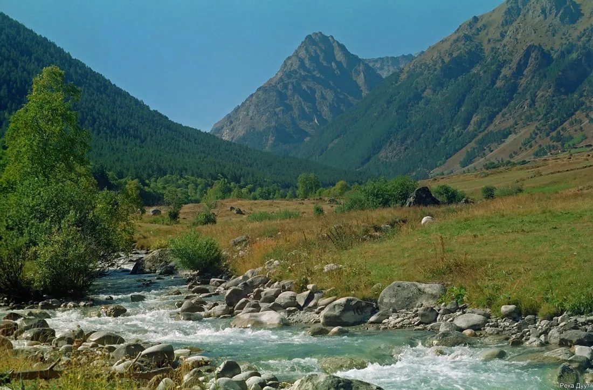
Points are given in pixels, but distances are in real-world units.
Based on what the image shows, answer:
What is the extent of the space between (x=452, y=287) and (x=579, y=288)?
137 inches

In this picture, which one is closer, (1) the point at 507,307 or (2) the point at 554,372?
(2) the point at 554,372

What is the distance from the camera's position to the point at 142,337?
13977mm

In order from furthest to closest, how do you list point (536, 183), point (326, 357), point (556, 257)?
point (536, 183)
point (556, 257)
point (326, 357)

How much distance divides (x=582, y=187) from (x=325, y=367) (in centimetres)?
5093

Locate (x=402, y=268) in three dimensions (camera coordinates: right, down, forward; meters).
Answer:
(4.02, 2.77, 18.06)

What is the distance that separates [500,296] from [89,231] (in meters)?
18.2

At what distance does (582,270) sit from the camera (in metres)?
14.0

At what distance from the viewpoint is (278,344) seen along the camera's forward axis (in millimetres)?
12938

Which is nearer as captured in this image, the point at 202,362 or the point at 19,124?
the point at 202,362

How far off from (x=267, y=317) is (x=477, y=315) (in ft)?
21.3

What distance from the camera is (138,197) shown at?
72812 millimetres

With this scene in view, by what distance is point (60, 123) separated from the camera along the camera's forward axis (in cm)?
3091

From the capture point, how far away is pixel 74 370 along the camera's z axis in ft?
25.2

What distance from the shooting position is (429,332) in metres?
13.1

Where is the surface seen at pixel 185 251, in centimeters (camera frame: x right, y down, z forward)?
(-631, 323, 2727)

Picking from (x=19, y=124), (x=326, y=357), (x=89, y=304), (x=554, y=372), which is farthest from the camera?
(x=19, y=124)

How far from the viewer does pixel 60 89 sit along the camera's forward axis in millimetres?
33094

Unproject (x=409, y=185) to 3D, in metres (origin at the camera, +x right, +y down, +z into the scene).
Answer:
(11.83, -0.96, 49.88)

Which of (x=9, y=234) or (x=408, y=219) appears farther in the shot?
(x=408, y=219)

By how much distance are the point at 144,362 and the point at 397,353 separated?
5765 mm

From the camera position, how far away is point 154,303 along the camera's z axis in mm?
20031

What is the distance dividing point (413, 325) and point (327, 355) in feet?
11.6
